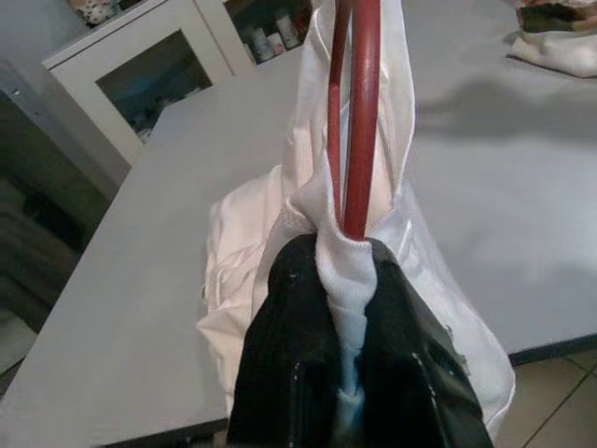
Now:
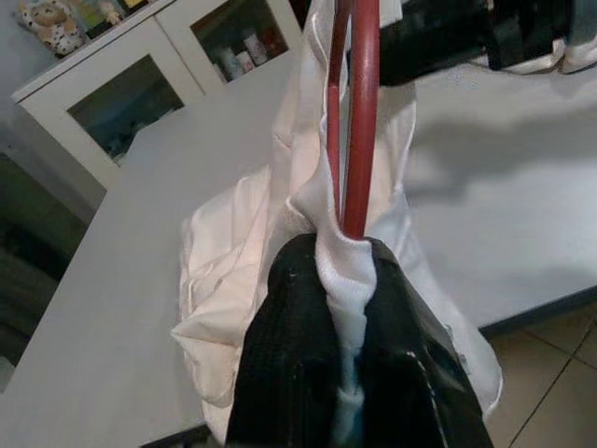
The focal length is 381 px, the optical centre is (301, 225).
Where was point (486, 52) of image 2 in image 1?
moved
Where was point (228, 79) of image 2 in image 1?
[257, 61]
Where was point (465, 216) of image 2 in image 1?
[513, 227]
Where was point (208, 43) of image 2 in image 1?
[240, 22]
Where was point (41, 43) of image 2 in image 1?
[73, 11]
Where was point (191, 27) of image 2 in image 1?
[224, 4]
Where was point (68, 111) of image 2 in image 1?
[96, 82]
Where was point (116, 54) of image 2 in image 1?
[147, 27]
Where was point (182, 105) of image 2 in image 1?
[210, 84]
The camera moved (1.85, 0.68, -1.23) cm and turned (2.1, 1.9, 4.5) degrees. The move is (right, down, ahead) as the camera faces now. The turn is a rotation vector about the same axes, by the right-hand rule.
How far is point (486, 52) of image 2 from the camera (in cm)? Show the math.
Same point in image 1: it moved, so can't triangulate
Estimated depth ≈ 20.0 cm
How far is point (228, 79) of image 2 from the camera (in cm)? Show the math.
Same point in image 1: (257, 61)
Lens distortion: small
Corrected for the turn = (257, 61) rotated by (-2.1, -1.9, -4.5) degrees = (233, 81)
Shift in x = 233 - 228 = 5 px, too small to triangulate
Estimated depth ≈ 110.0 cm
